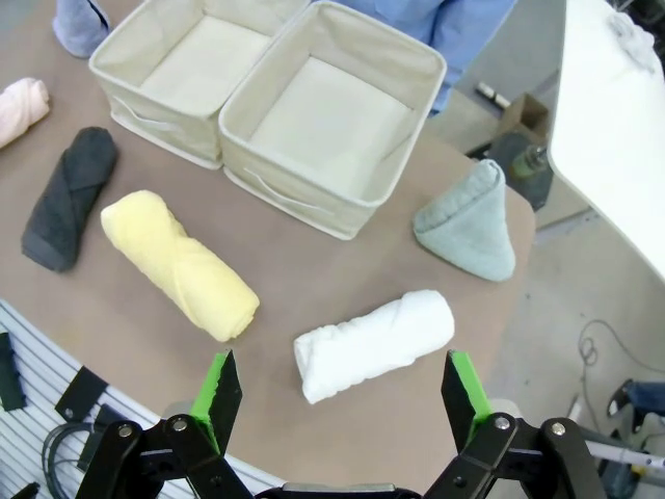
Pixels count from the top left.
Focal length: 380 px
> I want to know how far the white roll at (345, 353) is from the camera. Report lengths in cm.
about 44.5 cm
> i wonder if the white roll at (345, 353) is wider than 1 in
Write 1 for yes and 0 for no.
1
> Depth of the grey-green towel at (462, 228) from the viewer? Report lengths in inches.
about 18.6 in
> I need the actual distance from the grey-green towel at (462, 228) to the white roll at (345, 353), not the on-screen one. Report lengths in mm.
about 221 mm
